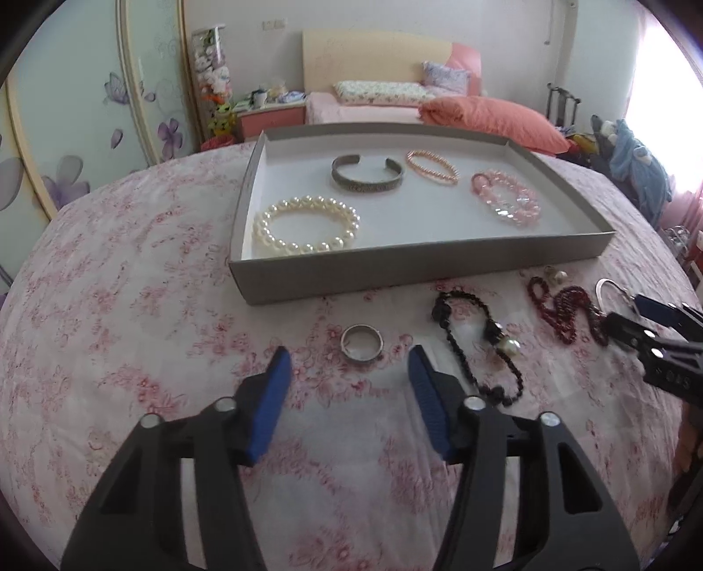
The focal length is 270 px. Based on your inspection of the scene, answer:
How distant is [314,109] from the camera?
136.8cm

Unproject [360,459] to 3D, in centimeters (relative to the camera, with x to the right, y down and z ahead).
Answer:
(0.4, 7.3, 9.8)

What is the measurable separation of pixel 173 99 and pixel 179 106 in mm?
91

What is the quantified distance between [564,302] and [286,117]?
1.879 m

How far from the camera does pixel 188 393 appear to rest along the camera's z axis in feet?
0.364

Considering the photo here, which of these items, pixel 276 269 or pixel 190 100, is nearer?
pixel 276 269

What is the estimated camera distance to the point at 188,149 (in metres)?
1.513

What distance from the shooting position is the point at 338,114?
1.286 m

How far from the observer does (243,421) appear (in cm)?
7.0

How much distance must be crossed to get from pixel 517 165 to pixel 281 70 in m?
2.026

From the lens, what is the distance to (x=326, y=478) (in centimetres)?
9.2

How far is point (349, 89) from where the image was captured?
1.410m

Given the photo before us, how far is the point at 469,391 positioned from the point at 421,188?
0.587 ft

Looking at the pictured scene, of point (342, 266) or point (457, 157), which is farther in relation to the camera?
point (457, 157)

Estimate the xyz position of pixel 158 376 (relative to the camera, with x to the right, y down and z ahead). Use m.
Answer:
(-0.105, 0.049, 0.114)

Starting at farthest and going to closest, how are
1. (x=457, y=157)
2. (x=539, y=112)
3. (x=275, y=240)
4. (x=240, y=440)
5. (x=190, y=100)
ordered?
(x=539, y=112), (x=190, y=100), (x=457, y=157), (x=275, y=240), (x=240, y=440)

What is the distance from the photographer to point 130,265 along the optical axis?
166 millimetres
